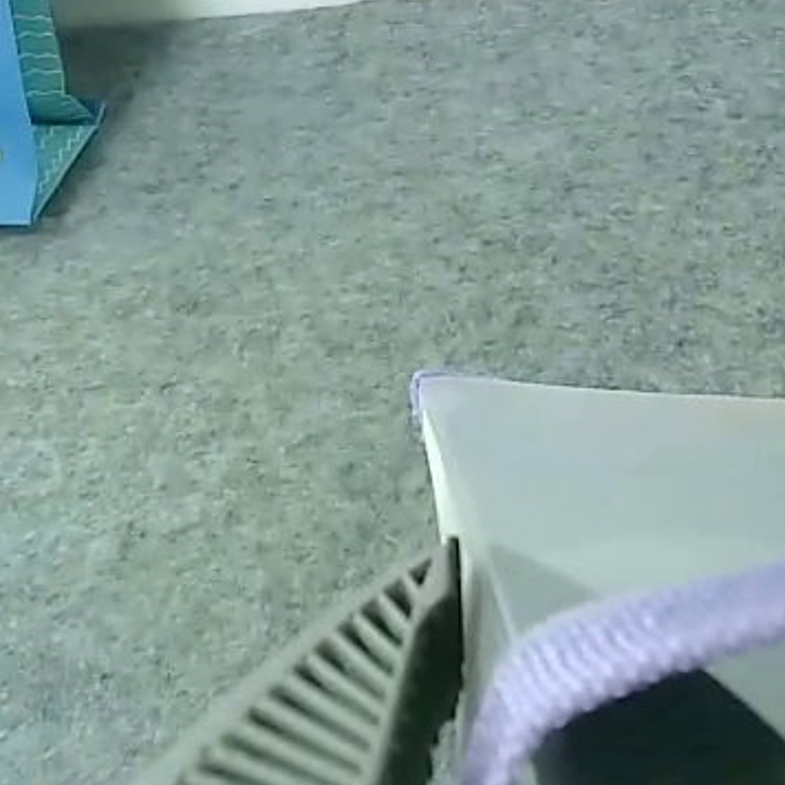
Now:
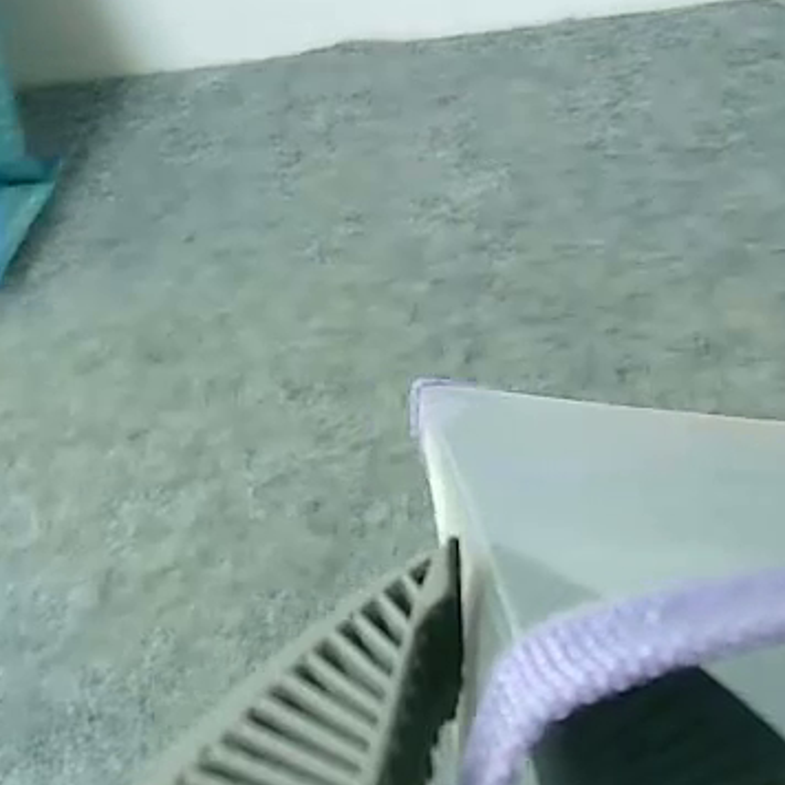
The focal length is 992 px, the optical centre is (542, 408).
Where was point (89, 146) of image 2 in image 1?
[134, 90]
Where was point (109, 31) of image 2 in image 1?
out of view
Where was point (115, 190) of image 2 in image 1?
[159, 135]
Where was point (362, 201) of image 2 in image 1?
[412, 156]
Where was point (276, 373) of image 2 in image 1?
[314, 329]
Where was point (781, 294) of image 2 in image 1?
out of view
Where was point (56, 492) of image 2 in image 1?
[81, 440]
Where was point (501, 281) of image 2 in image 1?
[554, 244]
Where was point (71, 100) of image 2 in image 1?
[119, 43]
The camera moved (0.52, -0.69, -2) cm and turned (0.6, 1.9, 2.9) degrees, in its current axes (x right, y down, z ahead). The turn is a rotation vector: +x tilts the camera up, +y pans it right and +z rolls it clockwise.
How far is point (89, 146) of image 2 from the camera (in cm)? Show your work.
Match in image 1: (134, 90)
Lens distortion: small
Without the rotation = (134, 90) rotated by (-0.6, -1.9, -2.9) degrees = (81, 119)
Disparity in y = 119 − 146 = -27 px
Pixels from centre = 119 − 408 = -289 px
Depth = (focal length × move down − pixels from centre × move ahead) / disparity = (992 × (-0.69) − (-289) × (-2)) / (-27) = (-684.48 − 578) / (-27) = -1262.48 / (-27) = 46.8 cm
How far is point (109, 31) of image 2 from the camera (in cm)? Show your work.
Match in image 1: out of view, so can't triangulate
Depth ≈ 48.2 cm
